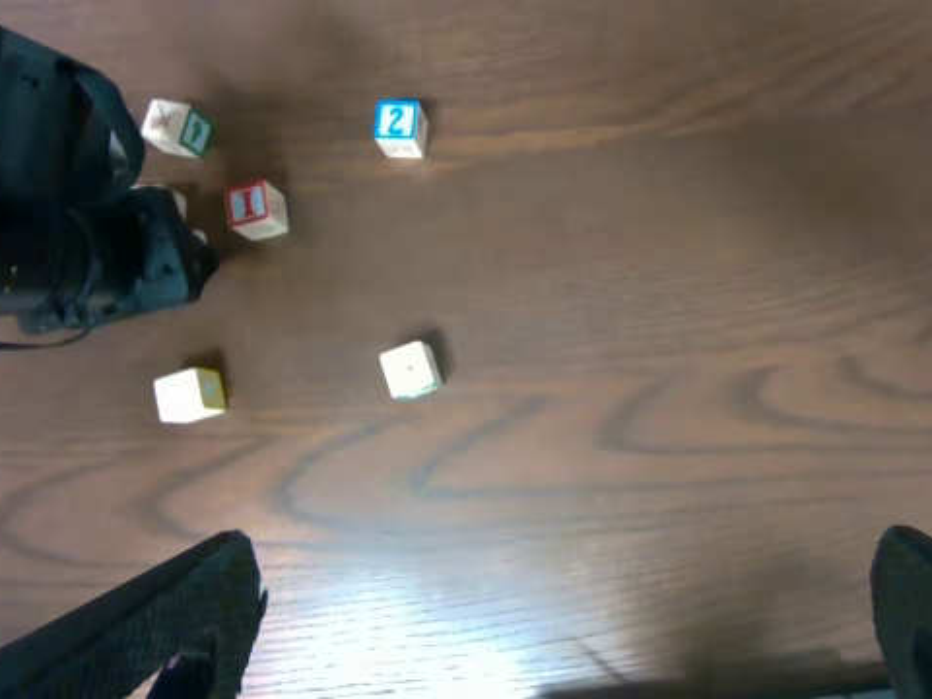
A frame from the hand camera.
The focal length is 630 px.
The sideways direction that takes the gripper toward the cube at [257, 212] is left.
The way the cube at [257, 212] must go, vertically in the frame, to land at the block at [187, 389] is down.
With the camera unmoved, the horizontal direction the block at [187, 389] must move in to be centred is right.
